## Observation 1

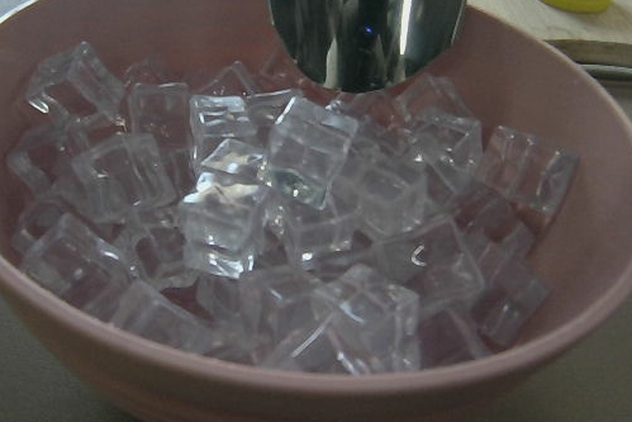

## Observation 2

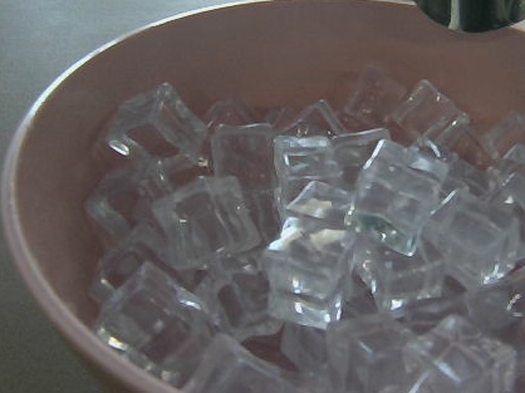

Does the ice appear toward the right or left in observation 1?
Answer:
Left.
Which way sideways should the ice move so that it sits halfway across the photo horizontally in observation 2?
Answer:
Right.
